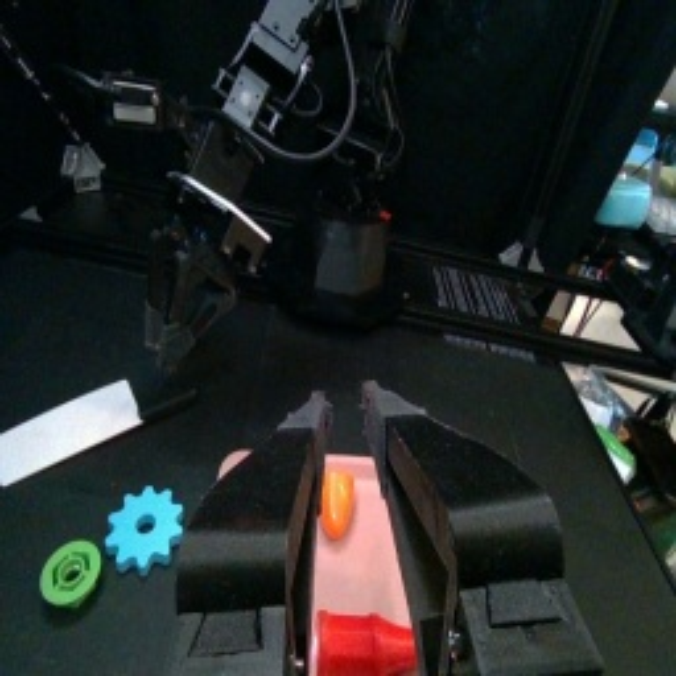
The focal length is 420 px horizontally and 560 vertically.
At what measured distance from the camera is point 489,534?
0.071 meters

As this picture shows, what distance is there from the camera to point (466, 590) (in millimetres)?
71

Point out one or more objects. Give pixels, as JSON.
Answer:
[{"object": "carrot", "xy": [339, 497]}]

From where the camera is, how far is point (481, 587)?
0.233ft

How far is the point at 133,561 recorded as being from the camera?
0.927 ft

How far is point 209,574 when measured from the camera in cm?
6.9

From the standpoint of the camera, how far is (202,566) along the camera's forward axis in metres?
0.070

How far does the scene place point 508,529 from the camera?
0.235 feet
